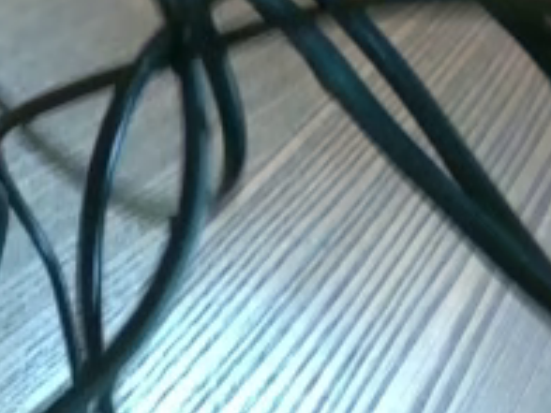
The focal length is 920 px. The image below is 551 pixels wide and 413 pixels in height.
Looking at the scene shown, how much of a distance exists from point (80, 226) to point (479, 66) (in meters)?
0.274

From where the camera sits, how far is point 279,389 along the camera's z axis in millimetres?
312

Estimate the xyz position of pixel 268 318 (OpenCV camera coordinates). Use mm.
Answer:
(-4, 38, 312)

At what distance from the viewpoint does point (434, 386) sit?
39.4cm

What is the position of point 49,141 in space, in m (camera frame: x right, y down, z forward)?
(-0.062, -0.018, 0.244)

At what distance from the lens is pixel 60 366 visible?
0.780 feet

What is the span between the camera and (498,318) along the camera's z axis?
0.450m

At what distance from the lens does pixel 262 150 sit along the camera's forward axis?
1.049 feet

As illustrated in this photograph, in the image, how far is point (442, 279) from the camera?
41.2 cm

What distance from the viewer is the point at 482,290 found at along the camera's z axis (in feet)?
1.444

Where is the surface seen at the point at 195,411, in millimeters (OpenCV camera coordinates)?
(-25, 62, 278)

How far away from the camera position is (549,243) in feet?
1.665

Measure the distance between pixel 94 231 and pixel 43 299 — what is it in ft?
0.086

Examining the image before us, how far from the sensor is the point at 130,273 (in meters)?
0.263
